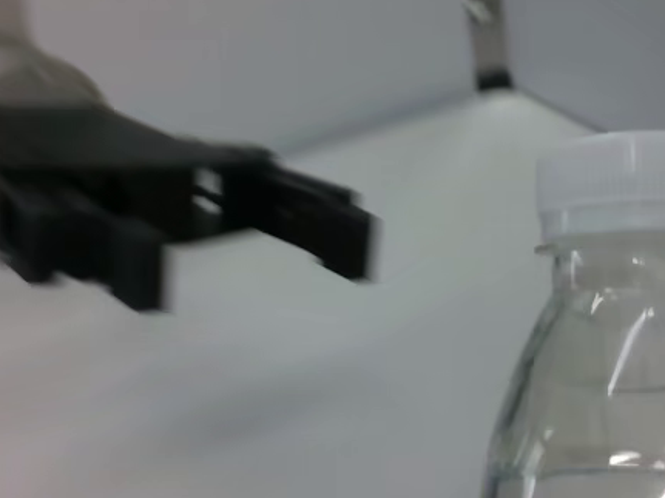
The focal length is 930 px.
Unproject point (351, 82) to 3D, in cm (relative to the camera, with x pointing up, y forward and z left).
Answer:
(14.9, 83.3, -1.7)

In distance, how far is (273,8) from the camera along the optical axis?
780 mm

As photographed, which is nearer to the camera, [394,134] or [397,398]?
[397,398]

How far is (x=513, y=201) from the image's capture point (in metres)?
0.689

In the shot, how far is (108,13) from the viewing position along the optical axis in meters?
0.739

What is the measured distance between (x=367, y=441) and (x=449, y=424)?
4.4 centimetres

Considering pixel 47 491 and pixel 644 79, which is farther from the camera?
pixel 644 79

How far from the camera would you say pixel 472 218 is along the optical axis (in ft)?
2.222

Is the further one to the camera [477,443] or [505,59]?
[505,59]

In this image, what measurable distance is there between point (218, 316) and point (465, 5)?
0.395 meters

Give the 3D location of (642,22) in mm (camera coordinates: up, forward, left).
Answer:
(162, 656, -222)

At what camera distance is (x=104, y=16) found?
2.424ft

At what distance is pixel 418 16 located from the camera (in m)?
0.830

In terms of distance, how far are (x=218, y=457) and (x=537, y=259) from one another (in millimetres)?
247

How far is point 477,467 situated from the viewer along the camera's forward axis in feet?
1.499

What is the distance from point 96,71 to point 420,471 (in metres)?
0.447

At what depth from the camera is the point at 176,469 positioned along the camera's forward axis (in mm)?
502

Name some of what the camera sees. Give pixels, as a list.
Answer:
- bottle (654,387)
